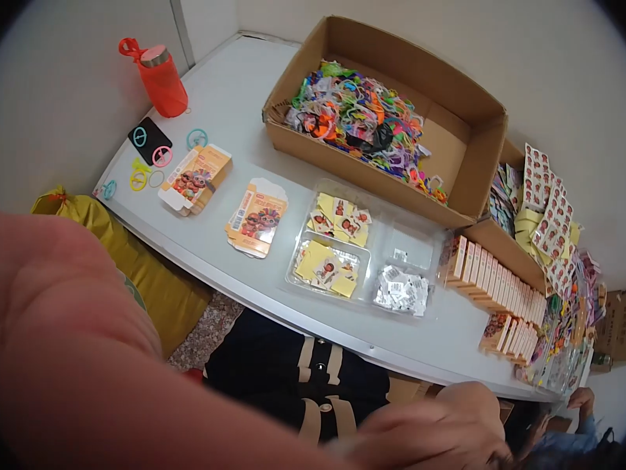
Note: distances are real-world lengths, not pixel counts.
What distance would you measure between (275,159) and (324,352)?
39.2cm

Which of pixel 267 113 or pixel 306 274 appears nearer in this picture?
pixel 267 113

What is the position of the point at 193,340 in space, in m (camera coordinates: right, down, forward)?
(-0.565, 0.498, 0.955)

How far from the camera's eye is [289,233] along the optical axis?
444 millimetres

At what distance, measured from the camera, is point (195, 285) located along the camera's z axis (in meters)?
0.842

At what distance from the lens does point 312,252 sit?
440 mm

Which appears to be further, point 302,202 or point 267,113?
point 302,202

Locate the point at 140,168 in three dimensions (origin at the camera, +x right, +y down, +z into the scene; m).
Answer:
(-0.398, -0.156, 0.434)

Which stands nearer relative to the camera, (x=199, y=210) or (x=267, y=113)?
(x=267, y=113)

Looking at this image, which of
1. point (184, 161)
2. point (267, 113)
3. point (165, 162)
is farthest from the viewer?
point (165, 162)

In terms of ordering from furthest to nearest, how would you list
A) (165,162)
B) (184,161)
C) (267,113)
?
(165,162) → (184,161) → (267,113)

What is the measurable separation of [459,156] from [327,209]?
0.380 m

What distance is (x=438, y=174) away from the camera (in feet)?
1.642

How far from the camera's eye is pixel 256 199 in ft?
1.500

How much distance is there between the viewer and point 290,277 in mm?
437

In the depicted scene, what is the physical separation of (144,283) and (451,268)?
797 mm

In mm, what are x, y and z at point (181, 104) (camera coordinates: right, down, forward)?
(-319, -319, 456)

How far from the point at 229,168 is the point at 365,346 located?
44.7cm

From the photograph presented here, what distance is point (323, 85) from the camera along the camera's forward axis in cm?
43.0

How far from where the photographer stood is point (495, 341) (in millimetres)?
401

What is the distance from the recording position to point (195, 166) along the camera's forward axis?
40.8 cm

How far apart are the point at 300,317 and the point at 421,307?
0.246 metres

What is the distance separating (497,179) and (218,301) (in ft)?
3.797
